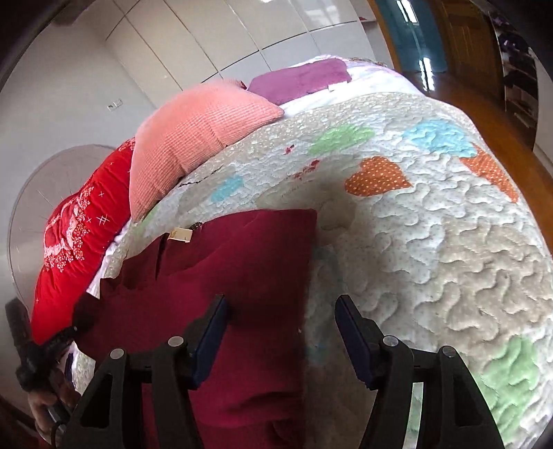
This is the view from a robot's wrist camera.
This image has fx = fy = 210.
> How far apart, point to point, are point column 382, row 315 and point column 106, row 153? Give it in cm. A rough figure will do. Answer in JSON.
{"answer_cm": 203}
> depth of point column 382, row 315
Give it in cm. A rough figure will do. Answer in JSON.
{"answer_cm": 12}
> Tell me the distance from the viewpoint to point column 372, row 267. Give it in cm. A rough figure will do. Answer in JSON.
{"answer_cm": 14}
